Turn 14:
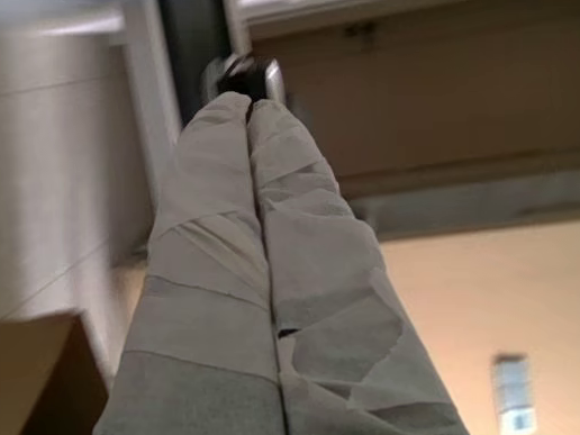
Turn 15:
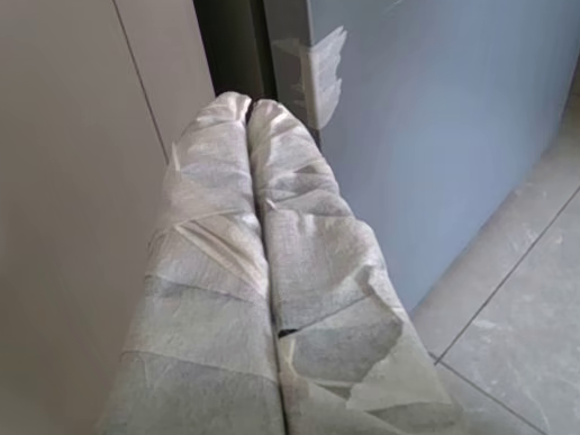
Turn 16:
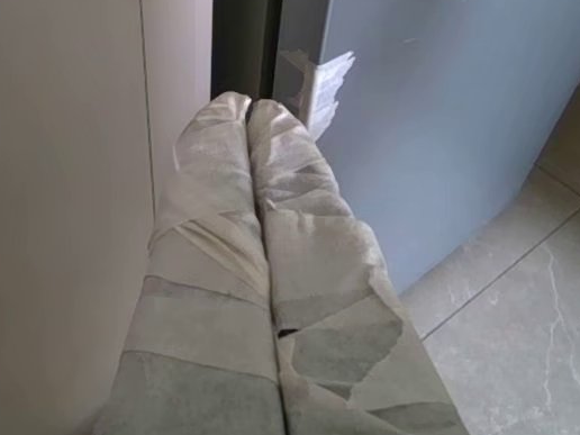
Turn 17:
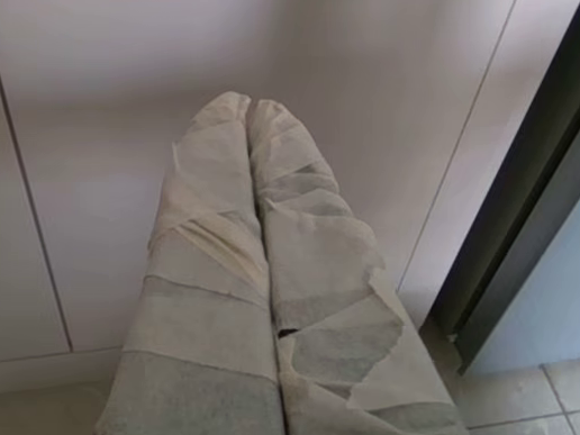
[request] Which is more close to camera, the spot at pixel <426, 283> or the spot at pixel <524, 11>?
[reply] spot at pixel <524, 11>
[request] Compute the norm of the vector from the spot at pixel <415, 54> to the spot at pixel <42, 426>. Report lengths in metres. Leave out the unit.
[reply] 0.8
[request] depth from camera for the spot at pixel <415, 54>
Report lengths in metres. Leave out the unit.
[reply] 0.7
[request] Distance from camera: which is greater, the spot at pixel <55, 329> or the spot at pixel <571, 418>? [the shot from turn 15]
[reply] spot at pixel <571, 418>
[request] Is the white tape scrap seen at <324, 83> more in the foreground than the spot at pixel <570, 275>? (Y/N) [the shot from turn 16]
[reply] Y
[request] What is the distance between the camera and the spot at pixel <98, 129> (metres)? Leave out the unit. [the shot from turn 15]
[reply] 0.5
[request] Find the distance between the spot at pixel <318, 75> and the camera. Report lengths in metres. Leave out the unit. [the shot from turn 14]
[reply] 3.2
